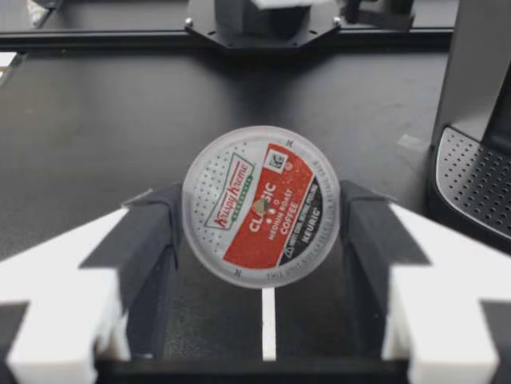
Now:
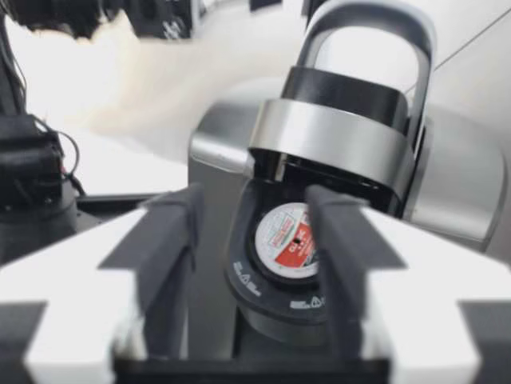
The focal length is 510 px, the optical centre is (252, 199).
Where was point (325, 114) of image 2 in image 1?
out of view
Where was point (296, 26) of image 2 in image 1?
out of view
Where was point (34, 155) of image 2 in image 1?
out of view
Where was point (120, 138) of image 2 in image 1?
out of view
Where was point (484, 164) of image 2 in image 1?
out of view
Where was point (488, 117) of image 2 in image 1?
out of view
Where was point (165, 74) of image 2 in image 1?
out of view
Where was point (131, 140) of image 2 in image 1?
out of view
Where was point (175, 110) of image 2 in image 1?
out of view
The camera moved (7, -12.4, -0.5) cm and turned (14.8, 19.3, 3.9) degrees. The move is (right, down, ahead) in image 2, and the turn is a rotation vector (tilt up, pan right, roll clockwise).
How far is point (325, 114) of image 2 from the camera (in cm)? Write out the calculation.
In image 1: out of view, so can't triangulate
Depth by eye ≈ 28.9 cm
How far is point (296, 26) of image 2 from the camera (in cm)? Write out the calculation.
In image 1: out of view, so can't triangulate
Depth by eye ≈ 87.8 cm
